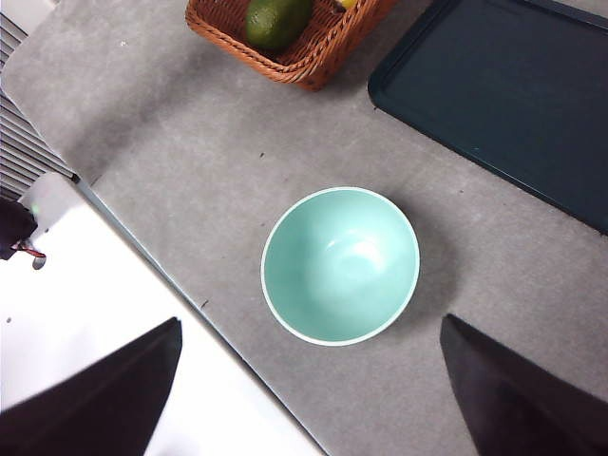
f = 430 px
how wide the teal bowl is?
It measures about 11.7 centimeters.
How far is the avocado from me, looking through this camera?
That's 41.7 centimeters.
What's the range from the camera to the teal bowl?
Roughly 36.4 centimeters.
